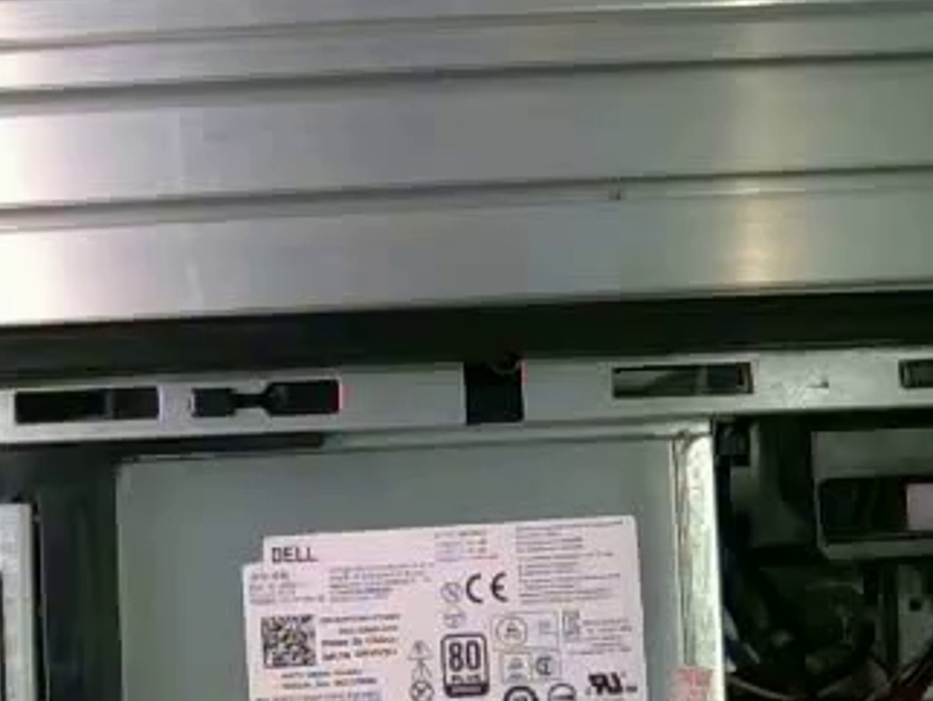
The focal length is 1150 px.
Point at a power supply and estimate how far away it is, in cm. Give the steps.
Pixel: (389, 656)
Edge pixels: (120, 653), (716, 625)
Size in the image = √((716 − 120)² + (653 − 625)²) = 597 px
True size ≈ 11.6 cm
Distance = focal length × true size ÷ size in the image = 1150 × 11.6 ÷ 597 = 22.3 cm
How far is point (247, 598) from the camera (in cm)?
22.2
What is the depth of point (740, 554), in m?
0.372
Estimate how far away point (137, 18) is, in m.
0.385
